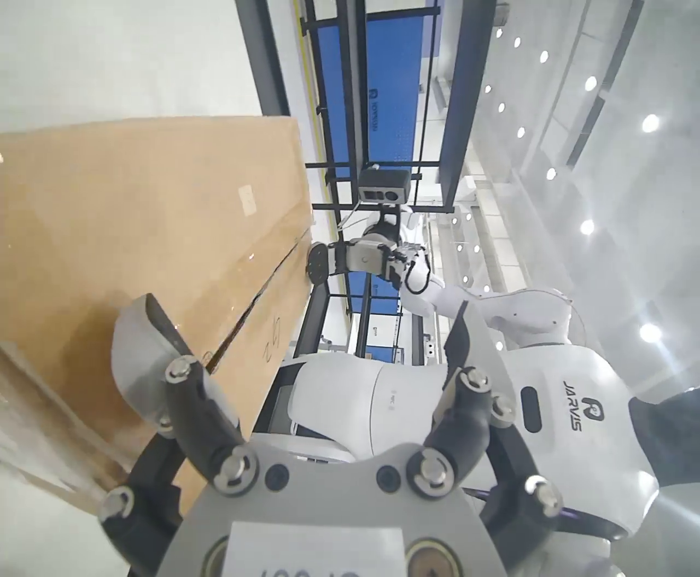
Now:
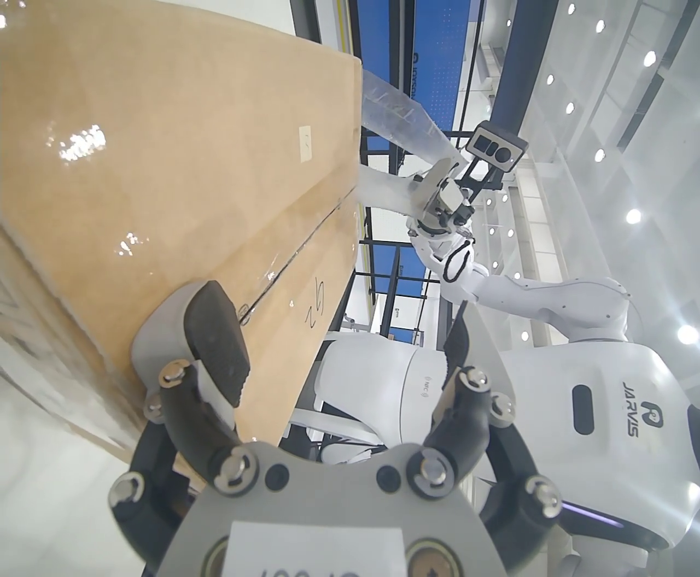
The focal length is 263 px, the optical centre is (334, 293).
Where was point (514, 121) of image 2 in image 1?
[460, 151]
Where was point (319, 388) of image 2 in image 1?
[292, 411]
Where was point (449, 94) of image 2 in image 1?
[408, 125]
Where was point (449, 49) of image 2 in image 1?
[406, 85]
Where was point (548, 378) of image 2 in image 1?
hidden
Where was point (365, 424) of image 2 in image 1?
[336, 442]
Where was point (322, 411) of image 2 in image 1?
[297, 433]
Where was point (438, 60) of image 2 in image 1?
[396, 95]
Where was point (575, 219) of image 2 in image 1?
[533, 233]
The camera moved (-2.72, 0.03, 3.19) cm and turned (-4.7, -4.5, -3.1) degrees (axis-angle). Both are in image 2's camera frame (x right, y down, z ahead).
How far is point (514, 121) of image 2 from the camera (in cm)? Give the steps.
Match in image 1: (460, 151)
Lens distortion: too large to triangulate
Depth by eye ~ 71.5 cm
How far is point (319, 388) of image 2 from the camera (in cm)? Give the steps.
Match in image 1: (292, 411)
Lens distortion: small
Without the rotation = (292, 411) rotated by (4.7, 4.5, 3.1) degrees = (308, 383)
Parallax in x = 308 - 319 = -11 px
Pixels from centre = 308 - 334 = -26 px
Depth = (focal length * move right - pixels from centre * move ahead) / parallax = (263 * (-2.72) - (-26) * 3.19) / (-11) = (-715.36 - (-82.94)) / (-11) = -632.42 / (-11) = 57.5 cm
